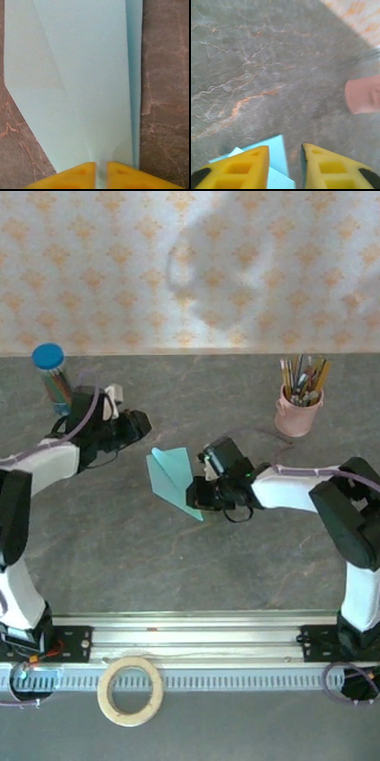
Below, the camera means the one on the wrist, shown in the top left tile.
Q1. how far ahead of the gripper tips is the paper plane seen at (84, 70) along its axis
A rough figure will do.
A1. about 2 cm

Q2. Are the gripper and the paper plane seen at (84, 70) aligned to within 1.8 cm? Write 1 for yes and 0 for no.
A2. 0

